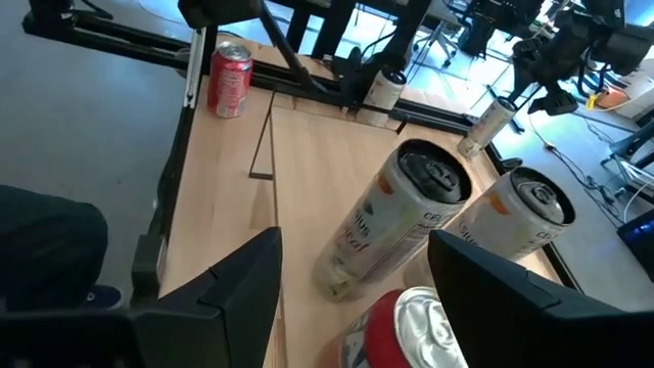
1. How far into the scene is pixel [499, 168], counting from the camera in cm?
85.4
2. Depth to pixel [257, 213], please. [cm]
50.4
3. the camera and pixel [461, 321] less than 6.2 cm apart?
no
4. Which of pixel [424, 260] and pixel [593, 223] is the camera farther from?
pixel [593, 223]
